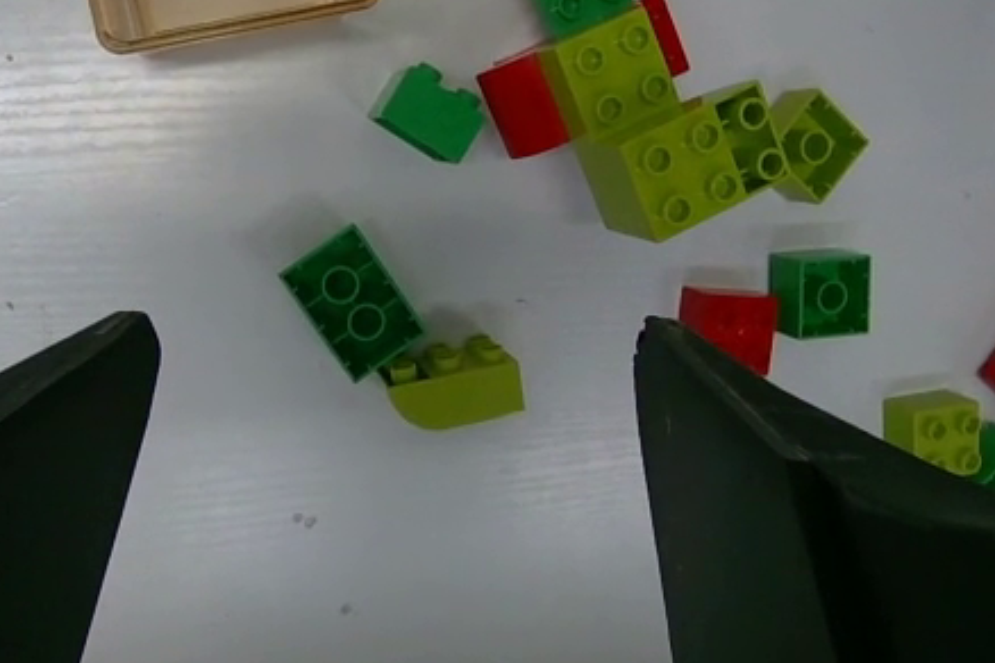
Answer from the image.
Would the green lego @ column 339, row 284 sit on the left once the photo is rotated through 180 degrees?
no
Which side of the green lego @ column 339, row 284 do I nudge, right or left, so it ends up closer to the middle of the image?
left
